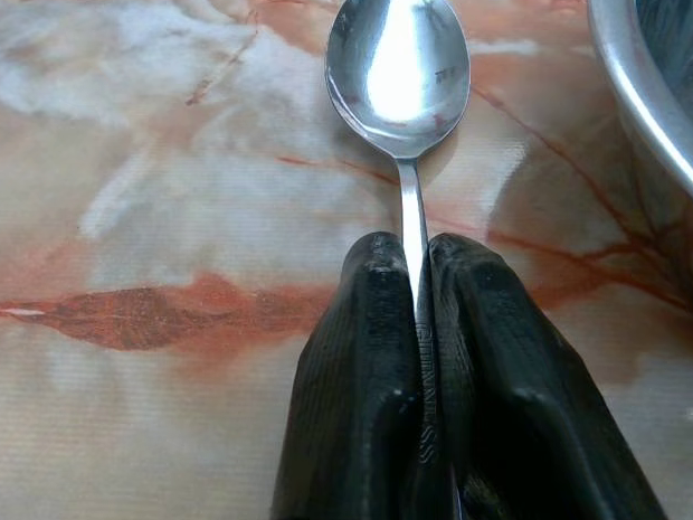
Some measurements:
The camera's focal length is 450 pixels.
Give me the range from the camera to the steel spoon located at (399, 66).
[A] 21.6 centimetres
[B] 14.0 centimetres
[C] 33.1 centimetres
B
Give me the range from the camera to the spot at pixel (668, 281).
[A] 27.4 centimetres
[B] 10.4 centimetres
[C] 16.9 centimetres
B
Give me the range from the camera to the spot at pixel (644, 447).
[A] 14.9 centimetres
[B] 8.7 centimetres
B
